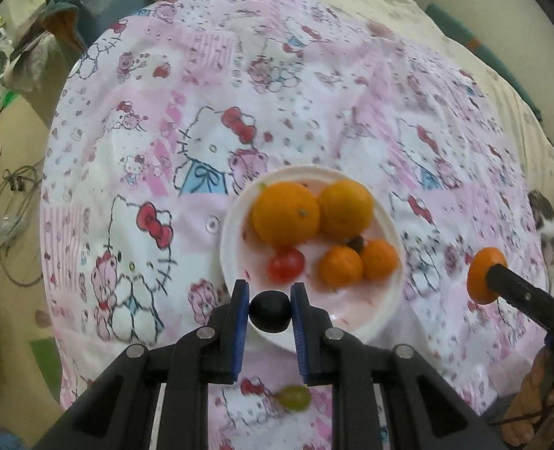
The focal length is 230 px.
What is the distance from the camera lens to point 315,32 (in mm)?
389

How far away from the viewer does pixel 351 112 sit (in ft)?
0.964

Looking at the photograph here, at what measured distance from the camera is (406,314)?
0.227 metres

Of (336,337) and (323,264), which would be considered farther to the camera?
(323,264)

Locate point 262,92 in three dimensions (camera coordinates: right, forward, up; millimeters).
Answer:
(-19, 302, 193)

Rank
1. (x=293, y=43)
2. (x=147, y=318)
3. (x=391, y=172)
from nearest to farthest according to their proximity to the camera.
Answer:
(x=147, y=318) → (x=391, y=172) → (x=293, y=43)

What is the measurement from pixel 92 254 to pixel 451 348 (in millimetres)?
434

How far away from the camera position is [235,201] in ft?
0.716

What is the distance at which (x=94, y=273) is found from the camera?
0.567 feet

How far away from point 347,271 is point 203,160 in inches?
7.29

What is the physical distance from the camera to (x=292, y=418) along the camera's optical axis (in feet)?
0.573

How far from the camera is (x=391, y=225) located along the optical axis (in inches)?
9.94

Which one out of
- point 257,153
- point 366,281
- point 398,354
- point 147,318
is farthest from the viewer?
point 257,153

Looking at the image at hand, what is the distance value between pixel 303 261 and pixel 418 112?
0.372 meters

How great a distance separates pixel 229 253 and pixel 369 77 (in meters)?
0.372

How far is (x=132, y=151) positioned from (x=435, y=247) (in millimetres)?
386

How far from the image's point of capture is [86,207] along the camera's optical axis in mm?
194

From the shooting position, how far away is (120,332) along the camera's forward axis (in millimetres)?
156

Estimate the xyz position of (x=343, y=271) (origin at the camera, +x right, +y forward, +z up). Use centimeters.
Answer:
(6.2, 21.0, -4.3)

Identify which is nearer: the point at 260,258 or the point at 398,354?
the point at 398,354

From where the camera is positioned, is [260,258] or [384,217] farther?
[384,217]

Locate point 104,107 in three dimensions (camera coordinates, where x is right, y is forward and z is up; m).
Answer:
(-0.228, 0.220, 0.159)

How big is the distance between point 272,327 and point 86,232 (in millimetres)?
220
